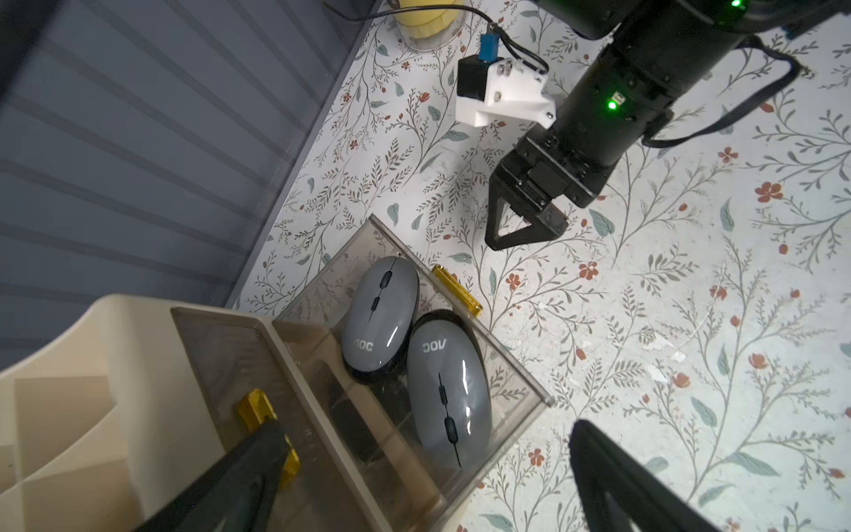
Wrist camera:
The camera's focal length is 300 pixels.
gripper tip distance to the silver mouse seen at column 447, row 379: 4.9 inches
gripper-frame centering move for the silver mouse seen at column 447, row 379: right by 0.6 inches; down by 3.1 inches
